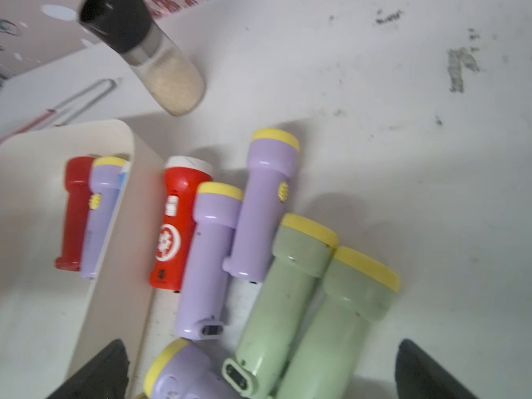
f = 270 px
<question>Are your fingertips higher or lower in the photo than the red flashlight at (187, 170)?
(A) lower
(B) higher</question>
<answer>A</answer>
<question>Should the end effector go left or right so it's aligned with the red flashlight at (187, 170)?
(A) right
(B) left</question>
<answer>B</answer>
